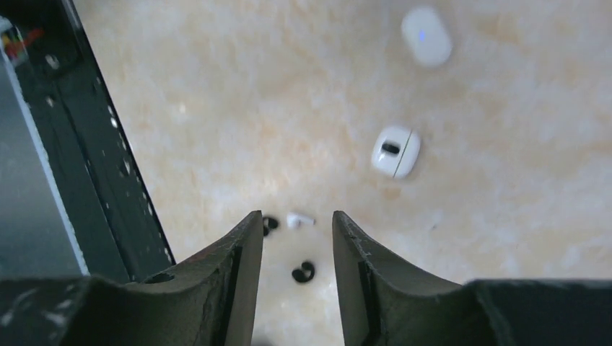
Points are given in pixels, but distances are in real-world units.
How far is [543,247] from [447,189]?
111 millimetres

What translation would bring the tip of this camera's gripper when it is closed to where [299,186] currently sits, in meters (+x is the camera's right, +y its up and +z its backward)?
(-0.004, 0.007, -0.216)

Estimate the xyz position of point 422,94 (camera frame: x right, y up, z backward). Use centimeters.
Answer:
(12.8, 8.9, -34.2)

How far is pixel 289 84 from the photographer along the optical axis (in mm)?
370

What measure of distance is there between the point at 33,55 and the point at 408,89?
502mm

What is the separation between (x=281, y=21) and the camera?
0.37 metres

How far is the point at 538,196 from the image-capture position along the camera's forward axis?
0.32m

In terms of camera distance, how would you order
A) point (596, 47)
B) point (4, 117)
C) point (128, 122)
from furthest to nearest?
point (4, 117) → point (128, 122) → point (596, 47)

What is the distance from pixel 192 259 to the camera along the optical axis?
0.09m

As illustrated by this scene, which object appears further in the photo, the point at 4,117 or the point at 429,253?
the point at 4,117

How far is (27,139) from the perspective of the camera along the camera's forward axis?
1.411 ft

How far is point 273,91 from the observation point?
37.3 centimetres

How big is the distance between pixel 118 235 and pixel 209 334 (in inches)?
16.28

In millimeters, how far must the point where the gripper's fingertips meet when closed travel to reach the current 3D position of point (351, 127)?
227

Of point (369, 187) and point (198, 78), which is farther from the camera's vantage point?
point (198, 78)

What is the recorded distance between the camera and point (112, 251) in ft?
1.32

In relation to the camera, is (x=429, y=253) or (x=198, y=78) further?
(x=198, y=78)

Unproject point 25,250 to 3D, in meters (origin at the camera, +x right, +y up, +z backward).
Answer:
(-0.387, -0.104, -0.425)

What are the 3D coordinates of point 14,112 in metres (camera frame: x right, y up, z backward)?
(-0.411, 0.089, -0.435)

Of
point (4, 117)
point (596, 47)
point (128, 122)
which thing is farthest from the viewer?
point (4, 117)

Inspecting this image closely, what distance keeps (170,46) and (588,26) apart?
1.539 feet

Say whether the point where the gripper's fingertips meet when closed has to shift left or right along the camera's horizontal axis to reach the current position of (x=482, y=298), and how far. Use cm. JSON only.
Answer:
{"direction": "right", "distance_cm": 2.2}

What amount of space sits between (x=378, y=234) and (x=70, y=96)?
0.44m

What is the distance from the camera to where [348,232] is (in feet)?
0.37

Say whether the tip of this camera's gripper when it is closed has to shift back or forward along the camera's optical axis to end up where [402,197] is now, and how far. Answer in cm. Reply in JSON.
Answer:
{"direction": "forward", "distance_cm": 19.6}

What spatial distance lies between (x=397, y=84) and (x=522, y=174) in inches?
6.38

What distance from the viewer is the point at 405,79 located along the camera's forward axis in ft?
1.13
